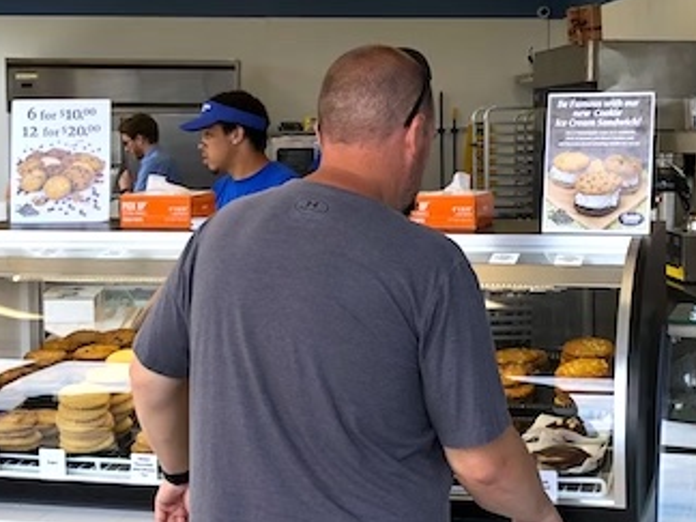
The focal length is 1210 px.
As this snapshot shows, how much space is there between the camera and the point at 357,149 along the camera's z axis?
173 cm

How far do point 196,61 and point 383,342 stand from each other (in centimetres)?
924

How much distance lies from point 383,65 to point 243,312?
0.40 meters

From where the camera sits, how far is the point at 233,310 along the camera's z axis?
66.1 inches

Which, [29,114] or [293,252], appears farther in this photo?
[29,114]

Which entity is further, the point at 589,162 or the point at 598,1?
the point at 598,1

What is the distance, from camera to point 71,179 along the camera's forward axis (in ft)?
8.82

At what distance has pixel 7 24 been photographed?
1063cm

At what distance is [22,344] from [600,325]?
134 centimetres

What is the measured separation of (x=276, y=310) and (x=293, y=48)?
9.22 metres

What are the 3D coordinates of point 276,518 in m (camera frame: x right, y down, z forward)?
(-0.10, 0.35, 1.69)

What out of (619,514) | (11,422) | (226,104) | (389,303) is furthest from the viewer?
(226,104)

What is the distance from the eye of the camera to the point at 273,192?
5.59ft

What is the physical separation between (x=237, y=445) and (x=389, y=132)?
1.59 feet

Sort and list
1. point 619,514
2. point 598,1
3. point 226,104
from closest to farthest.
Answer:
point 619,514
point 226,104
point 598,1

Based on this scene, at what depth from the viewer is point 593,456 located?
2.23m

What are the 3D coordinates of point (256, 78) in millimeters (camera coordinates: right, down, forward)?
(-792, -1603, 10660)

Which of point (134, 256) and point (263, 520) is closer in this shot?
point (263, 520)

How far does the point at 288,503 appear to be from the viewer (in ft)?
5.50

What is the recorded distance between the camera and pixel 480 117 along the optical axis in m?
9.68

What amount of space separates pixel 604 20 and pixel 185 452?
7.93 metres

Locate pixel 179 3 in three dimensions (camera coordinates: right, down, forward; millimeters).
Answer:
(-1459, -2248, 10620)

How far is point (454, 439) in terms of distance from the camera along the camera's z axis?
165 cm
